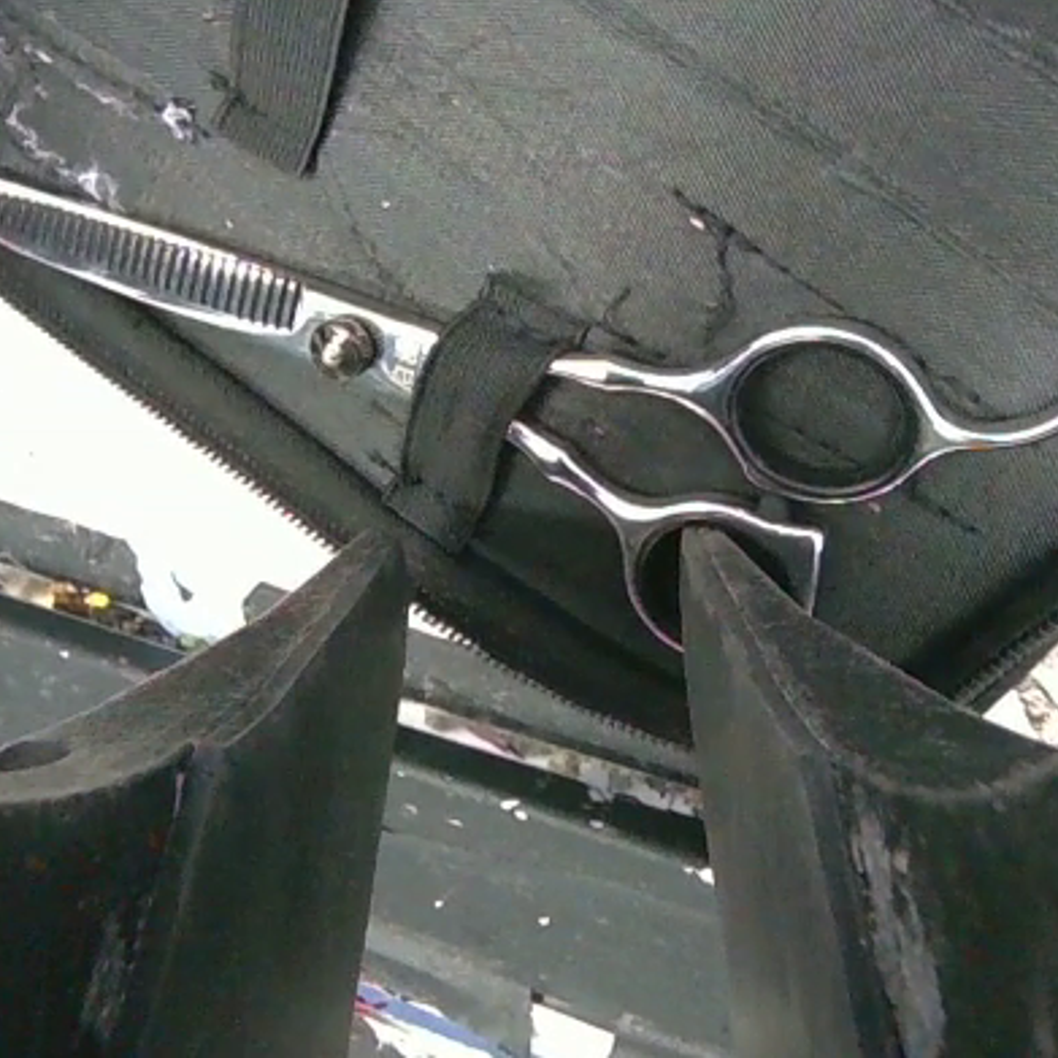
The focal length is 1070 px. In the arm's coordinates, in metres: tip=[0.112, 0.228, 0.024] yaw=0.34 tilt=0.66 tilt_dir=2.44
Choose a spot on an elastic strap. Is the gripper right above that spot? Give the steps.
Elastic strap: pixel (464, 409)
Spot straight below the gripper: (567, 527)
Error right in the picture ≈ -0.014 m
Error up in the picture ≈ 0.018 m
Picture right, in the arm's axes = (cos(yaw), sin(yaw)) = (cos(0.34), sin(0.34)) = (0.943, 0.333)
Picture up, in the arm's axes = (-sin(yaw), cos(yaw)) = (-0.333, 0.943)
Move = error right × picture right + error up × picture up = -0.014 × (0.943, 0.333) + 0.018 × (-0.333, 0.943) = (-0.019, 0.012) m
Target = tip + move = (0.112, 0.228) + (-0.019, 0.012) = (0.093, 0.240) m
Length of the move = √((-0.019)² + 0.012²) = 0.022 m
Lined up (within 0.02 m)? 0.022 ≥ 0.02, so no
